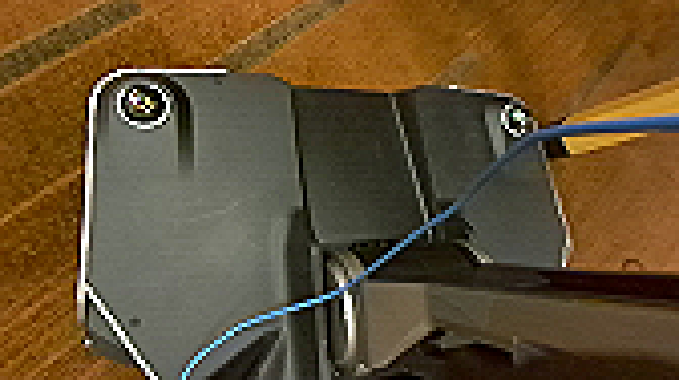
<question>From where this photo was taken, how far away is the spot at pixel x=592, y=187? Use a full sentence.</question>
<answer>Seen from the camera, the spot at pixel x=592, y=187 lies at a depth of 42in.</answer>
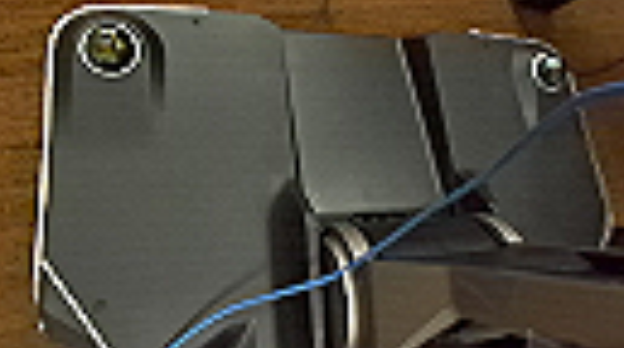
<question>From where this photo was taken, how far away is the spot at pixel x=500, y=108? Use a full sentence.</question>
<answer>Seen from the camera, the spot at pixel x=500, y=108 lies at a depth of 22in.</answer>
